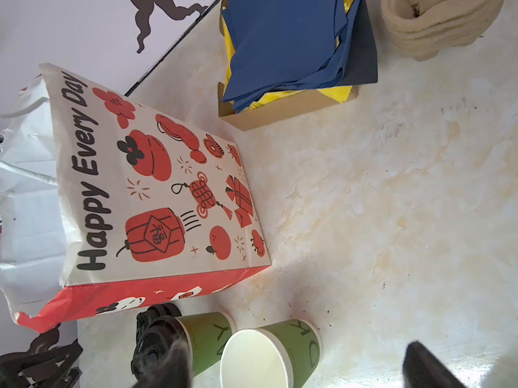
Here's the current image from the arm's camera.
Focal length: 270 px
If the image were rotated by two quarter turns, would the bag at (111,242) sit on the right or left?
right
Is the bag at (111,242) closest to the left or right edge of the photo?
left
